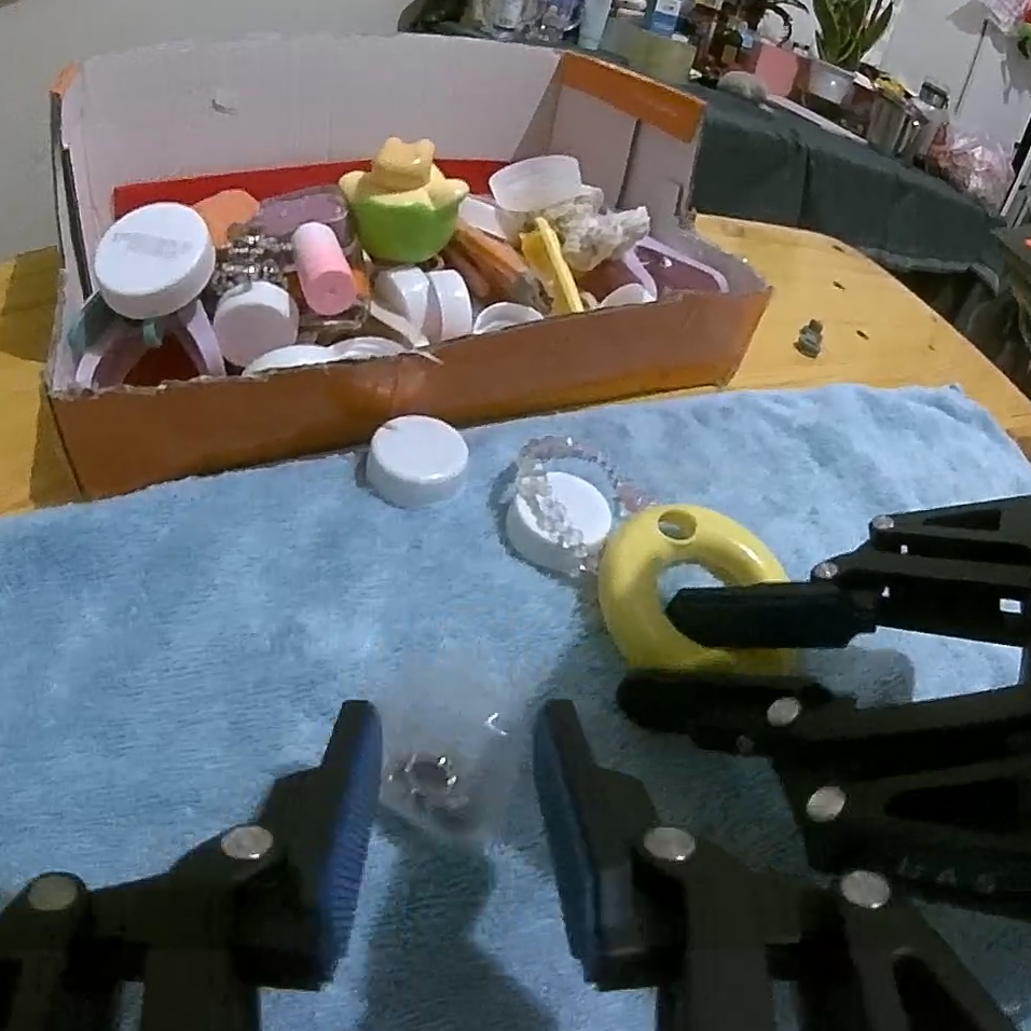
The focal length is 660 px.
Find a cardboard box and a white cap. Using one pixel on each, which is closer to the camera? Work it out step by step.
Cardboard box: at (187, 121), depth ≈ 26.6 cm
White cap: at (414, 467), depth ≈ 19.7 cm
Compare the depths: 19.7 < 26.6
Closer to the camera: white cap
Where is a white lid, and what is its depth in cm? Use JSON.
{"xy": [157, 252], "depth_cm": 17.1}
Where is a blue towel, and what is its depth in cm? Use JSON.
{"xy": [79, 671], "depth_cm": 15.3}
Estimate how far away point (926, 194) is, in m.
0.811
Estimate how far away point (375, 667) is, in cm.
16.8
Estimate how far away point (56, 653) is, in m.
0.154
